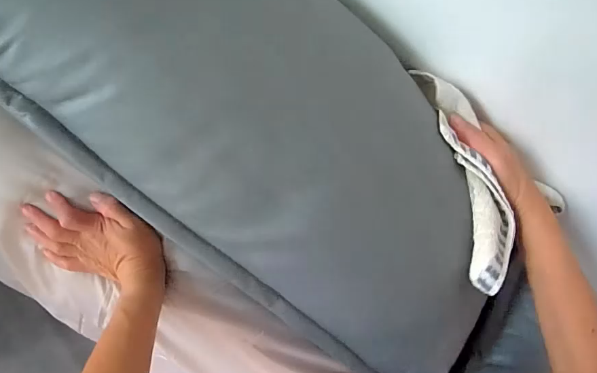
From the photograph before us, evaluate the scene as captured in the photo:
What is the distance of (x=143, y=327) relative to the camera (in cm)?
35.2

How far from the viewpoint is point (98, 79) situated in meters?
0.248

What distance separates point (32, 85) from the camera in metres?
0.253

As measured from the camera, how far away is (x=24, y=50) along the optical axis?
0.235 meters

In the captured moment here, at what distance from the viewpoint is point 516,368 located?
418 mm

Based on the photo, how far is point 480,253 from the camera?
321 millimetres

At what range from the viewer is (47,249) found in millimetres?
394

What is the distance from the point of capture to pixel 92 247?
39.0 cm

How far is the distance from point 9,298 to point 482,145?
75.4 centimetres

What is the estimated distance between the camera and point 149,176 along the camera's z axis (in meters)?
0.281

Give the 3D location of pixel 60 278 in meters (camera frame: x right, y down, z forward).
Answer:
(-0.269, 0.106, 0.415)

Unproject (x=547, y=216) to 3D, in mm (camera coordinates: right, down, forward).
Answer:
(229, 23, 331)

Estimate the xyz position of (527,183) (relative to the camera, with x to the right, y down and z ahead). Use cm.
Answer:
(21.4, -0.5, 34.5)
